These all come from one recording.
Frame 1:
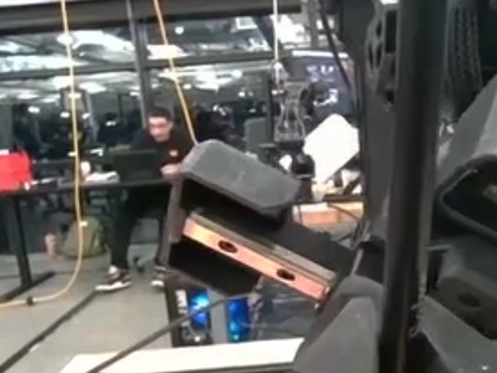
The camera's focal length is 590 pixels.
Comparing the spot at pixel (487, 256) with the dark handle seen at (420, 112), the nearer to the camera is the dark handle seen at (420, 112).
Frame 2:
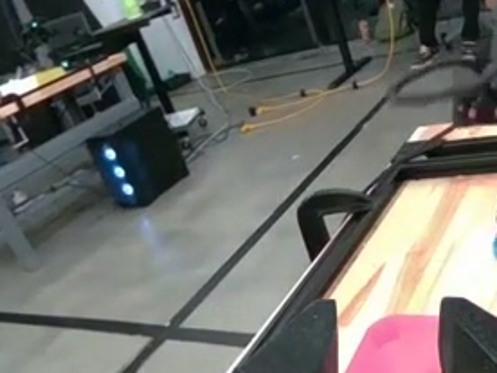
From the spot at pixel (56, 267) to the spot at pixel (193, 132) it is 1.76 m.
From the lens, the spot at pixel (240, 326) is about 2.20 m away.
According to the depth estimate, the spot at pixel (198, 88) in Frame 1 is 4.51 m from the camera.
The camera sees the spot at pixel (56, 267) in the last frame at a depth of 3.44 m.
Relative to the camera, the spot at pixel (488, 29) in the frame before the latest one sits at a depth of 0.19 m.
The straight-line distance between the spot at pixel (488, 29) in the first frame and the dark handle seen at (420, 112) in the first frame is 0.13 m.
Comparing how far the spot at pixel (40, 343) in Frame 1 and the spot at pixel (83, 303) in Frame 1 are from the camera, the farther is the spot at pixel (83, 303) in Frame 1.
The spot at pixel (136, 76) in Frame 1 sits 4.62 m from the camera.
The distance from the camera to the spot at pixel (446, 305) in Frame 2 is 0.10 m.
